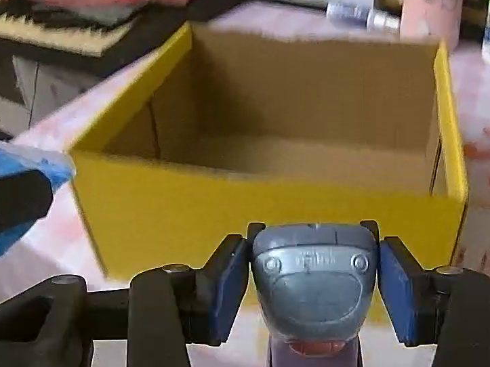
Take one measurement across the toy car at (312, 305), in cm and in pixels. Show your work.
True span ≈ 2.7 cm
Opposite edges: (259, 305), (370, 305)
Span in pixels = 370 − 259 = 111 px
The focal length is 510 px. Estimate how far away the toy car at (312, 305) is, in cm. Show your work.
Distance = focal length × true span / span in pixels = 510 × 2.7 / 111 = 12.4 cm
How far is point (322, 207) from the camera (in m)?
0.275
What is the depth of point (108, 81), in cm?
63.9
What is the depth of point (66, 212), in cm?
42.0
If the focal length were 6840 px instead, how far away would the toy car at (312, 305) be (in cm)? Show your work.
Distance = focal length × true span / span in pixels = 6840 × 2.7 / 111 = 166.4 cm
